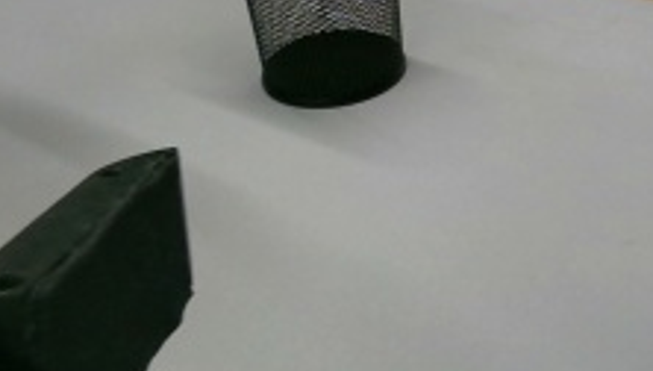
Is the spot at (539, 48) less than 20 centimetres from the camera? No.
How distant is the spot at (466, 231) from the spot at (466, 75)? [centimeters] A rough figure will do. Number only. 13
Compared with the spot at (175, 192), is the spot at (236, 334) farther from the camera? Yes.
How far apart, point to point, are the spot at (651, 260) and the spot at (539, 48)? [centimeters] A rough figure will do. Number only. 17
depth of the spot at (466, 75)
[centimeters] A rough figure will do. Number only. 34
